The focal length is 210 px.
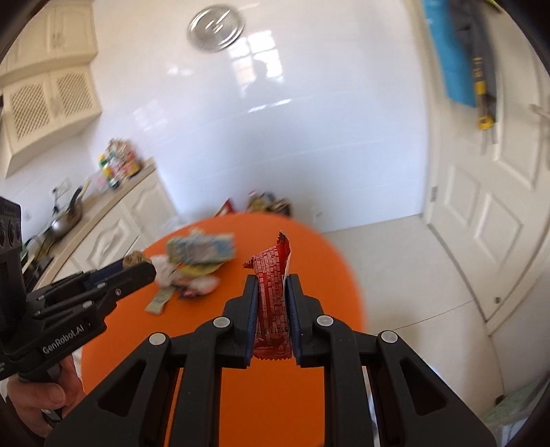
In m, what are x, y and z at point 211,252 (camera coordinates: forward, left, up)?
(0.347, 0.098, -0.042)

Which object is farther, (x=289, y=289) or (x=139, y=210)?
(x=139, y=210)

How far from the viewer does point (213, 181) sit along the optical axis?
4.084 feet

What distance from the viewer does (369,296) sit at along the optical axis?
0.952 metres

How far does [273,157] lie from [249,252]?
86.7cm

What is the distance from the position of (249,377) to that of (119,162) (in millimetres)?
1305

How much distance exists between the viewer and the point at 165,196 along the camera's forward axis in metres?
1.273

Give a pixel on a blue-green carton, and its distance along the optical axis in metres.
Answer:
[201,247], 0.343 metres

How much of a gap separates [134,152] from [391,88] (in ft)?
5.230

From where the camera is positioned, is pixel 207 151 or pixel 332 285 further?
pixel 207 151

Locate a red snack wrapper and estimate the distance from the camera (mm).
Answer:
[271,292], 108 mm

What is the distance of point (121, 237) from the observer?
0.869 metres

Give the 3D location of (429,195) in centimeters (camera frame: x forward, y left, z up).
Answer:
(110.0, -106.2, 21.2)

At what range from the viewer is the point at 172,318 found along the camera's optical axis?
0.304 m

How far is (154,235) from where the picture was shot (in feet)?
3.686

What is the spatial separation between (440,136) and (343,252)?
928mm

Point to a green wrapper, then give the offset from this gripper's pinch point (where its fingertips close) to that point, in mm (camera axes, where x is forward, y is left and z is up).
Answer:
(158, 301), offset (205, 205, -99)

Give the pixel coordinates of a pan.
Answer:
(65, 219)

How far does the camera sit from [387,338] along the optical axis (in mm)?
64

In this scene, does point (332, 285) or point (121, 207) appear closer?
point (332, 285)

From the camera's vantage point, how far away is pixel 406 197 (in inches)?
47.73
